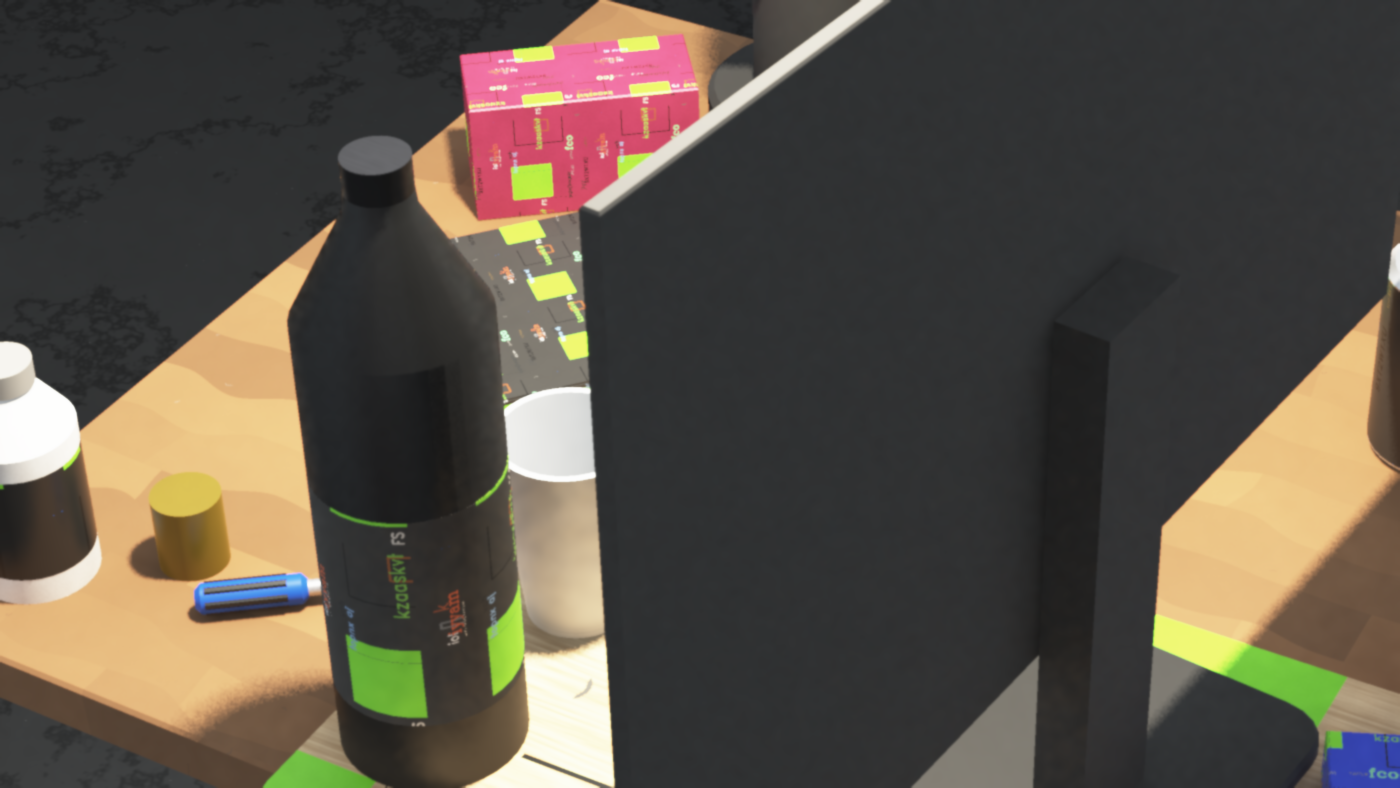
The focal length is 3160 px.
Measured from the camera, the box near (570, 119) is 1.78 metres away.
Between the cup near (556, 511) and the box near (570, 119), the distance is 0.39 metres.
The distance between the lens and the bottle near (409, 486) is 1.33 metres.
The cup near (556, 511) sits 1.46 metres from the camera.
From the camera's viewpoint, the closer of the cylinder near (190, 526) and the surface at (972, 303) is the surface at (972, 303).
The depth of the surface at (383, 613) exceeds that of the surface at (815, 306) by 0.30 metres.
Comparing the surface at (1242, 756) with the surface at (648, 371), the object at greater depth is the surface at (1242, 756).
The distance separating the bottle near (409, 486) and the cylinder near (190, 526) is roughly 0.25 metres.
